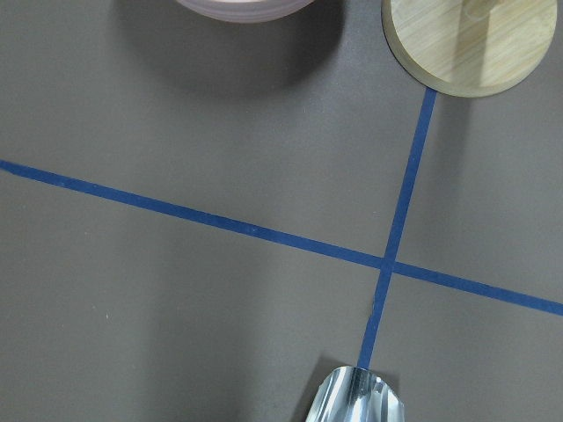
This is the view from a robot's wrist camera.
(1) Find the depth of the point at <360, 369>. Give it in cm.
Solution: Close to 33.7 cm.
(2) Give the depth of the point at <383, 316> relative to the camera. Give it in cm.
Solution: About 34.6 cm from the camera.
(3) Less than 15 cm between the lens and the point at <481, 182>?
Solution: No
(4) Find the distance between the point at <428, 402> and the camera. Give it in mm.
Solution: I'd say 342 mm.
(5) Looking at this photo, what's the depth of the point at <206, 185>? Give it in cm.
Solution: Depth: 35.1 cm.
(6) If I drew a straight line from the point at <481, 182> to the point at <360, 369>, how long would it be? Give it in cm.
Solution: It comes to 19.0 cm.
